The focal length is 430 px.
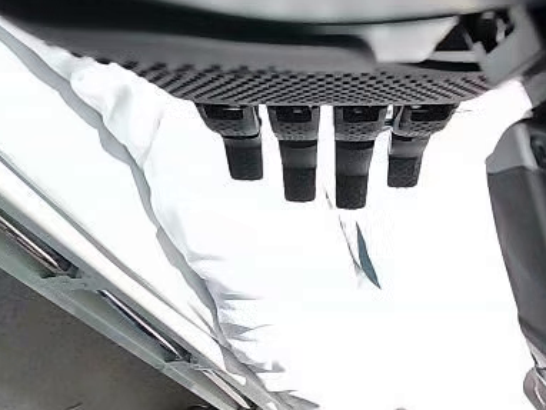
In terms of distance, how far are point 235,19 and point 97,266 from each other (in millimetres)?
392

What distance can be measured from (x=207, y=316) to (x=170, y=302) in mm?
46

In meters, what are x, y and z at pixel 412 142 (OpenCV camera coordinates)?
(0.047, -0.021, 0.143)

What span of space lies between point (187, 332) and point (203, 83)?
44.9cm

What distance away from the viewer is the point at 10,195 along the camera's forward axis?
354 millimetres

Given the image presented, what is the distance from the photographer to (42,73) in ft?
1.14

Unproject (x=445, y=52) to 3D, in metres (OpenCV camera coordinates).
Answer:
(0.025, -0.022, 0.062)

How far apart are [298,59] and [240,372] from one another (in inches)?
20.83

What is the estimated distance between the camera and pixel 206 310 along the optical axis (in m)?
0.48

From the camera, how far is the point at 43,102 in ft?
1.18

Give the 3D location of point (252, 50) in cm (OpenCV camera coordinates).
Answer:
(-0.3, -2.2, 6.4)

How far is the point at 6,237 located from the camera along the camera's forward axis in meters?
0.36

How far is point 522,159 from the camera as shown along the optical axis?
6.2 centimetres

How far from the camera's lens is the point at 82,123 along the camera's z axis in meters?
0.37

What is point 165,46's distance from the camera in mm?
64

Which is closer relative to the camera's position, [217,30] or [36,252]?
[217,30]

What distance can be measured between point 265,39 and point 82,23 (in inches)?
0.91

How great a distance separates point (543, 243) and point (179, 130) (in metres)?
0.38

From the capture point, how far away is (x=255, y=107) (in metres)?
0.12
